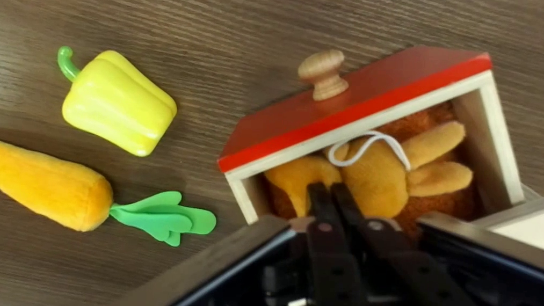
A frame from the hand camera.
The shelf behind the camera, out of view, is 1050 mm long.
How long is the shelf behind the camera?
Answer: 1050 mm
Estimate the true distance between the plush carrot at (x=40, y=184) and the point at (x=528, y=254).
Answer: 26.7 cm
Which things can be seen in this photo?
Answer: Toy pepper, plush carrot, drawer, plush items, gripper
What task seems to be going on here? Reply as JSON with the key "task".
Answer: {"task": "handling a plush toy in an open drawer"}
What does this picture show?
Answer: A dark gripper reaches into a red-fronted wooden drawer holding orange-brown plush items, with a toy pepper and a plush carrot lying on the wood-grain surface beside it.
